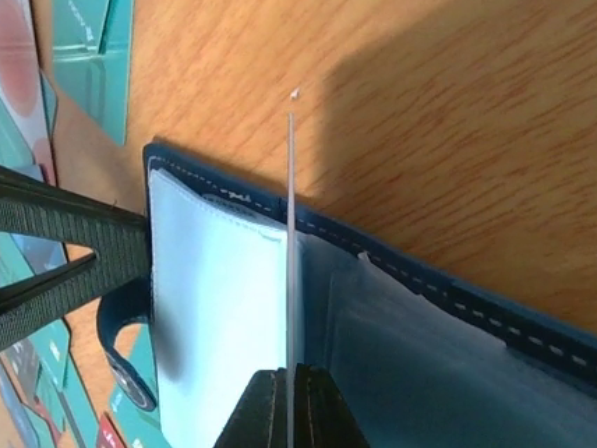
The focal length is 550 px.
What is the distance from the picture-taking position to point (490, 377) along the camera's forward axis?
0.307 ft

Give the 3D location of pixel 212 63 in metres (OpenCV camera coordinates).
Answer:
(-0.020, -0.038, 0.127)

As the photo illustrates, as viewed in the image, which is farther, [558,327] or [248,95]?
[248,95]

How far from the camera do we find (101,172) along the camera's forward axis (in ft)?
0.616

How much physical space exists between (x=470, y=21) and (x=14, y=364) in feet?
1.240

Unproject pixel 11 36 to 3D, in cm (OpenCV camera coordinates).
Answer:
(-11.7, -7.6, 21.6)

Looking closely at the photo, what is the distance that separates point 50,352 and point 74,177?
0.123 m

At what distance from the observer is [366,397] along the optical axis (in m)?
0.115

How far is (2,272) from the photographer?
1.039 ft

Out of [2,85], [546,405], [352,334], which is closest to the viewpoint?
[546,405]

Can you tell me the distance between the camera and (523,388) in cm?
9.0

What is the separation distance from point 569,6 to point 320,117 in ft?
0.159

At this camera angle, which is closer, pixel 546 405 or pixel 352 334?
pixel 546 405

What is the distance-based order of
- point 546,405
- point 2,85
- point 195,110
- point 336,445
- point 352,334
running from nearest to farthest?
point 336,445, point 546,405, point 352,334, point 195,110, point 2,85

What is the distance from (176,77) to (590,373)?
11.1 cm

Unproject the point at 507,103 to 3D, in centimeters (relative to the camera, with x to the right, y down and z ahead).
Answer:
(3.0, -1.7, 7.9)

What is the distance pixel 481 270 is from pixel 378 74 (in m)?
0.037

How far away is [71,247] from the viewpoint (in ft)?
0.748

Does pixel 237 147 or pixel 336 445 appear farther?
pixel 237 147

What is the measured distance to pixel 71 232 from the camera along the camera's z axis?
0.151 metres

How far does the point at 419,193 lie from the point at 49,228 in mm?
104

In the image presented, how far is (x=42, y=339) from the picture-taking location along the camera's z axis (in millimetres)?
290

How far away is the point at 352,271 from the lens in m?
0.110
